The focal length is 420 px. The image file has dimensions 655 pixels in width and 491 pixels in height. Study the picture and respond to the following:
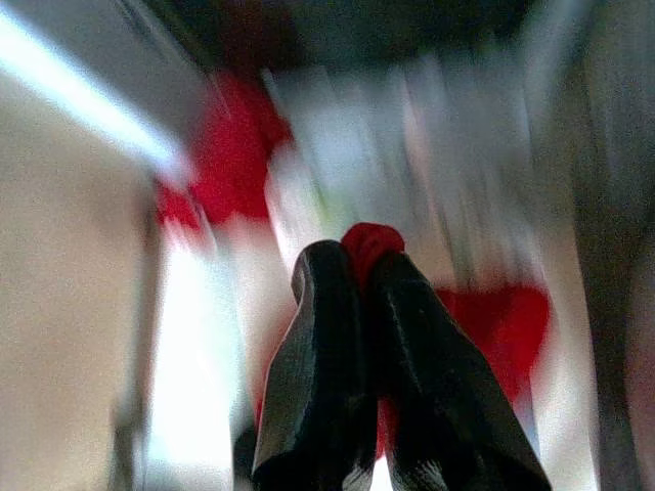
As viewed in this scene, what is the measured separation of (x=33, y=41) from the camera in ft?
1.50

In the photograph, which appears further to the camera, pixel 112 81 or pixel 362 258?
pixel 112 81

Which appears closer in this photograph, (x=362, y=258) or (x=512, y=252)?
(x=362, y=258)

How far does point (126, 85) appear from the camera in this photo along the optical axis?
22.22 inches

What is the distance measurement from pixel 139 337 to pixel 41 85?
0.43 meters

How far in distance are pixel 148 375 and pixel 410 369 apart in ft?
2.60

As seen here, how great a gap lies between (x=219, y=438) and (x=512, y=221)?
23.09 inches

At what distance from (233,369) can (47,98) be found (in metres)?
0.49

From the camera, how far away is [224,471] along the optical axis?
67.0 centimetres

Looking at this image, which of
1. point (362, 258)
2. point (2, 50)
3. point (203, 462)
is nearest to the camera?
point (362, 258)

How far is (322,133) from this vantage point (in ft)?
2.44

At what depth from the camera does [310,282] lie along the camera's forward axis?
7.6 cm

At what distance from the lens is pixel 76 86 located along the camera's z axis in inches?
20.57

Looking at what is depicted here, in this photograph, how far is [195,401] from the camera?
2.328ft

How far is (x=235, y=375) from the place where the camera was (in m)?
0.70

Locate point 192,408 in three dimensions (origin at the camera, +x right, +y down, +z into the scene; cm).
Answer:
(-23.3, 29.7, 70.8)

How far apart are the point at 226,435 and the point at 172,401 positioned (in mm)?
118

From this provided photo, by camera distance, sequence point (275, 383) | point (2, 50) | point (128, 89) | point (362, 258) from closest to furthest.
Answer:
1. point (275, 383)
2. point (362, 258)
3. point (2, 50)
4. point (128, 89)

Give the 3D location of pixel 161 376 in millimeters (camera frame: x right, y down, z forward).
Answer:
(-298, 251, 734)

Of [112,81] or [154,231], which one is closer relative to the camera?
[112,81]

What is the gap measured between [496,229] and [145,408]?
26.30 inches

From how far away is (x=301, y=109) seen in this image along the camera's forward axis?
0.78 metres

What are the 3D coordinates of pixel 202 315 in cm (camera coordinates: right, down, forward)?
(-22.4, 14.0, 73.7)
